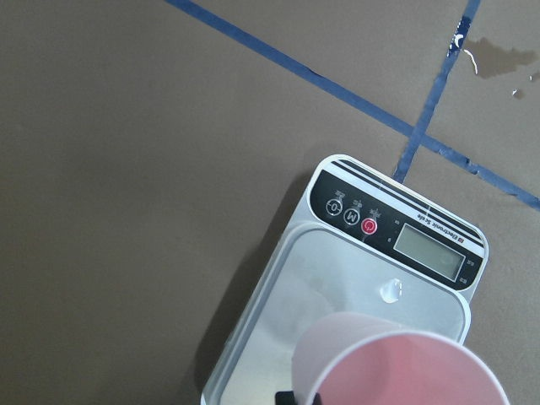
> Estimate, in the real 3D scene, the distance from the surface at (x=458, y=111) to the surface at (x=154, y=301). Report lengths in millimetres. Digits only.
280
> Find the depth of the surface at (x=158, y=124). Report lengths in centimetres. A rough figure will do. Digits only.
28
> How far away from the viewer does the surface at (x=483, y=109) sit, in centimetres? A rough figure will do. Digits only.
33
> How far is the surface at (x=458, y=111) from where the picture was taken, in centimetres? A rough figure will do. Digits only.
32
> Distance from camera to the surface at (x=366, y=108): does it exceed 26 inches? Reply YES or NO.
NO
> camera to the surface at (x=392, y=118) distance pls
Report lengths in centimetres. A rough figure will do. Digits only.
31
